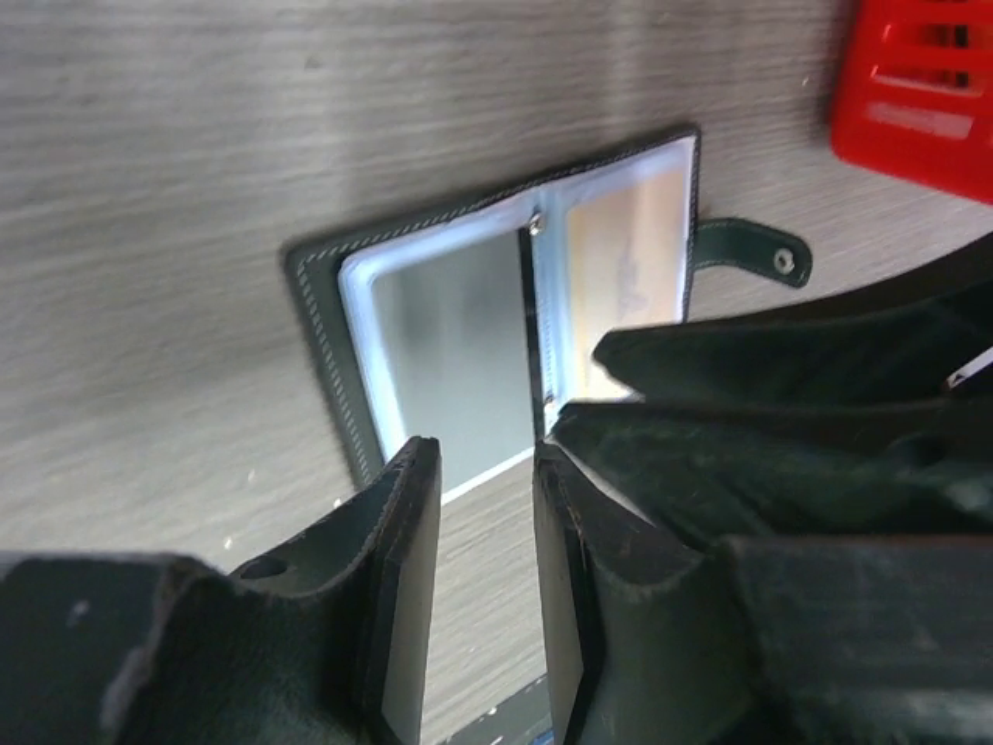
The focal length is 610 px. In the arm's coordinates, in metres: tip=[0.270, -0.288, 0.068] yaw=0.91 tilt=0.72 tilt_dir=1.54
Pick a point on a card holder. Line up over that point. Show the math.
Card holder: pixel (456, 317)
Spot straight below the gripper: (393, 377)
Offset right in the image ≈ 0.026 m
Offset up in the image ≈ 0.011 m
Image right, in the arm's axes = (cos(yaw), sin(yaw)) = (cos(0.91), sin(0.91)) = (0.614, 0.790)
Image up, in the arm's axes = (-sin(yaw), cos(yaw)) = (-0.790, 0.614)
Move = offset right × image right + offset up × image up = 0.026 × (0.614, 0.790) + 0.011 × (-0.790, 0.614) = (0.007, 0.027) m
Goal = tip + move = (0.270, -0.288) + (0.007, 0.027) = (0.277, -0.261) m
Length of the move = √(0.007² + 0.027²) = 0.028 m
Lined up to begin with (within 0.02 m)? 0.028 ≥ 0.02, so no
